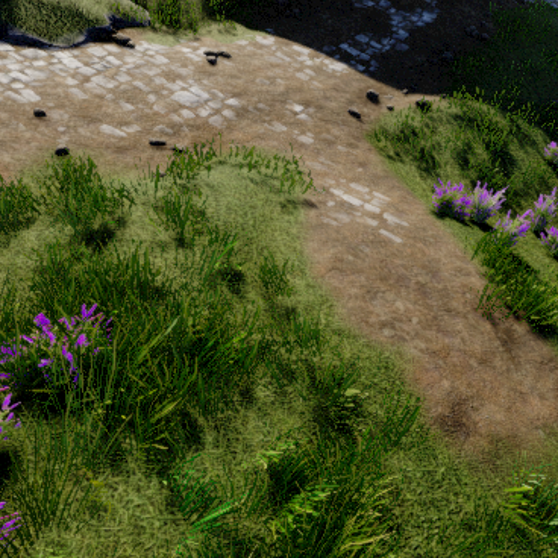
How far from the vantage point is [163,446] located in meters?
3.61

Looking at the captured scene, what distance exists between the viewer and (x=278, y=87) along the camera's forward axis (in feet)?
31.9

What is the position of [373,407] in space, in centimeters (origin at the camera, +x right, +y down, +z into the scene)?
(85, 111, 420)

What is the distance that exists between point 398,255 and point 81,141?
4850 millimetres

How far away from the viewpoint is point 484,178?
28.9 feet

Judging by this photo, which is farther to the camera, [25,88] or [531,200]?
[531,200]

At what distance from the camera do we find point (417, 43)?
11772 mm

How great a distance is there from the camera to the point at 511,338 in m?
5.22

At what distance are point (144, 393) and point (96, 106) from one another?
601cm

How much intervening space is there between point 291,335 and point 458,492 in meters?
1.87

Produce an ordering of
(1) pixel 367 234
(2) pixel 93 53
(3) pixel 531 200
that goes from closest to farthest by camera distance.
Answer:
(1) pixel 367 234
(3) pixel 531 200
(2) pixel 93 53

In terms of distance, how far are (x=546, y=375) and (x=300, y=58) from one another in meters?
8.79

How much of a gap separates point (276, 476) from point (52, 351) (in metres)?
1.83

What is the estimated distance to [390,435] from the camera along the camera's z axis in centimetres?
403

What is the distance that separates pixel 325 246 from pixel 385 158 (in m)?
4.09

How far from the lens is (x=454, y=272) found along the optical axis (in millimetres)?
5935

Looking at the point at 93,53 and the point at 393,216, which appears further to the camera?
the point at 93,53

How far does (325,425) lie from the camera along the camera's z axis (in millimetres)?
4006

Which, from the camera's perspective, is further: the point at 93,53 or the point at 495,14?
the point at 495,14

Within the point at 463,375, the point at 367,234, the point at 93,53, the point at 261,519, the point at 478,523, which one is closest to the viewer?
the point at 261,519

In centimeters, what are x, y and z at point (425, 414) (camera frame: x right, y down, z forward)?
(132, 120, 422)

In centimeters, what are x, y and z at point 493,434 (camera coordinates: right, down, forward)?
(197, 141, 427)

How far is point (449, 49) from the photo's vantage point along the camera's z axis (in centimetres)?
1158
